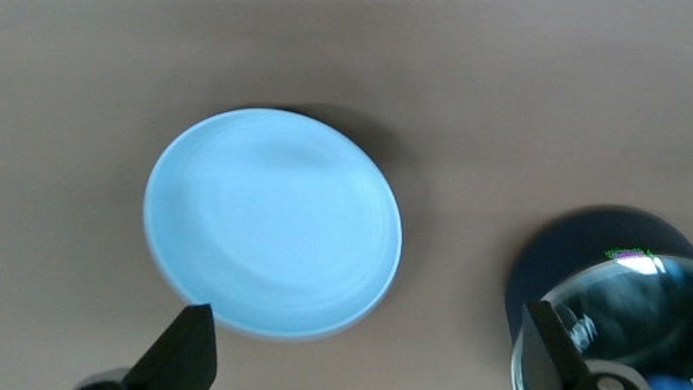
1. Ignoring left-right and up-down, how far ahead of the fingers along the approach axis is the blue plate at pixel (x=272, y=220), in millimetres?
256 millimetres
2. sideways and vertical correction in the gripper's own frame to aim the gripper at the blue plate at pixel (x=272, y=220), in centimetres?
left: 9.3 centimetres / down: 5.0 centimetres
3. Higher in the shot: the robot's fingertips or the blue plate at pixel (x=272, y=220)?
the blue plate at pixel (x=272, y=220)
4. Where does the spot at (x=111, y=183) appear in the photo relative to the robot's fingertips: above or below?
above
